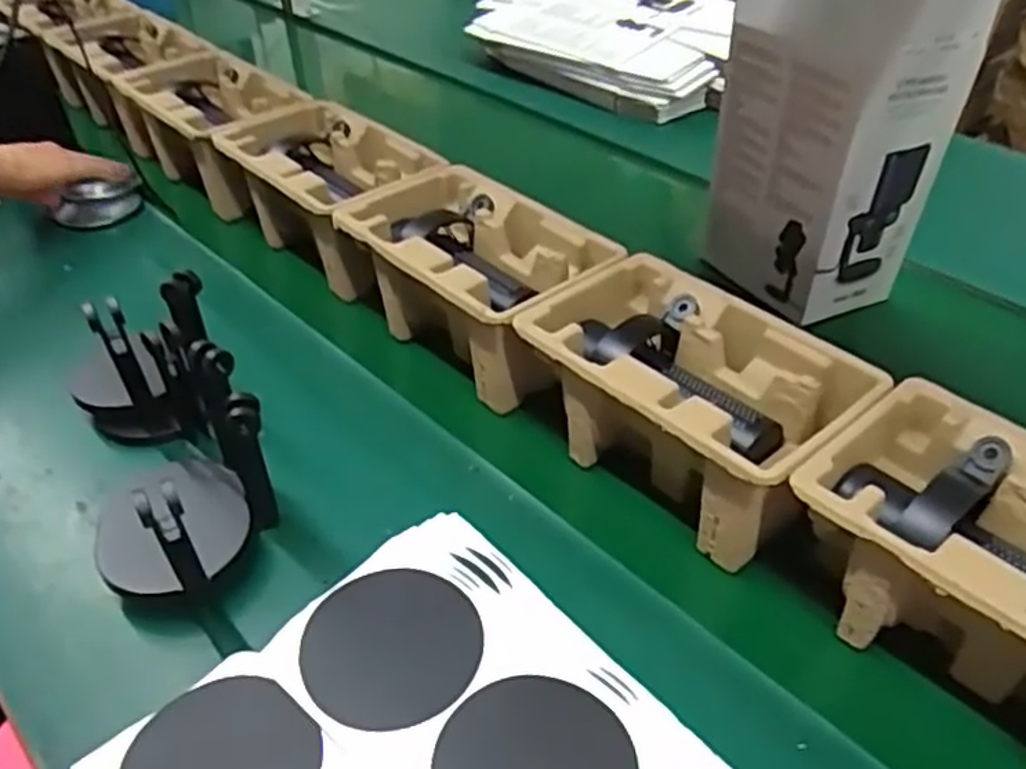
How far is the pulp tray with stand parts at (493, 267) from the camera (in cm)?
73.9
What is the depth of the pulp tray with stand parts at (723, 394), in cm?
61.2
